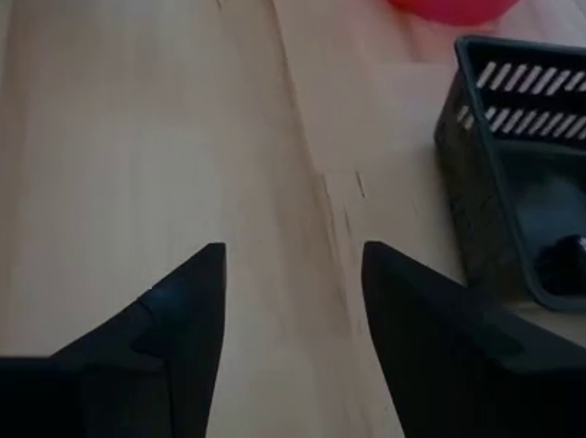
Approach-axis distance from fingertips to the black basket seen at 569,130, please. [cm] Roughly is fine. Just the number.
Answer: 13
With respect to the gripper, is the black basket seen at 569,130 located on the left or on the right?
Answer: right
